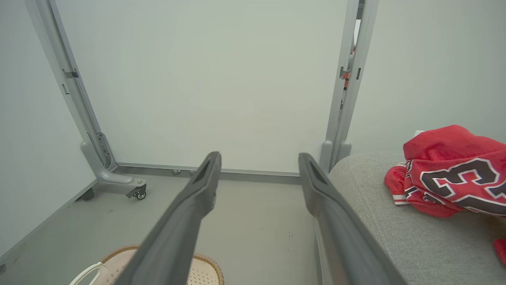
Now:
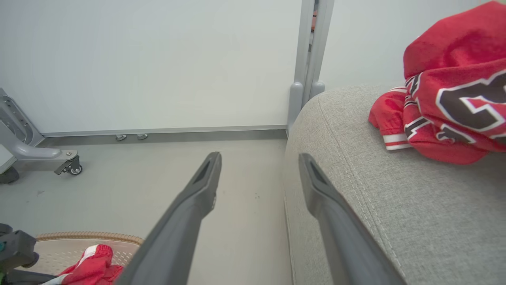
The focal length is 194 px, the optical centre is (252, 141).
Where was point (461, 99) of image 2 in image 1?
[433, 178]
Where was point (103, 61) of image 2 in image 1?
[180, 115]
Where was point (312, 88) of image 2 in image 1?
[340, 146]
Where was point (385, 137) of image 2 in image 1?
[393, 195]
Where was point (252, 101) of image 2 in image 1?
[289, 152]
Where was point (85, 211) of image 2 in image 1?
[147, 230]
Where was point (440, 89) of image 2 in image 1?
[422, 171]
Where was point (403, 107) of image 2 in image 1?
[404, 177]
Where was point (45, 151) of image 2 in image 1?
[121, 178]
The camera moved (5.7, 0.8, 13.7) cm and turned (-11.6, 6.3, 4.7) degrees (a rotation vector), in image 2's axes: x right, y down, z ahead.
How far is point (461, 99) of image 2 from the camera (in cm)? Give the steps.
In image 1: (433, 178)
Lens distortion: too large to triangulate
Depth by eye ≈ 13.1 cm
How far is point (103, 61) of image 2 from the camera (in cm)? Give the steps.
In image 1: (180, 115)
Lens distortion: too large to triangulate
Depth by eye ≈ 52.5 cm
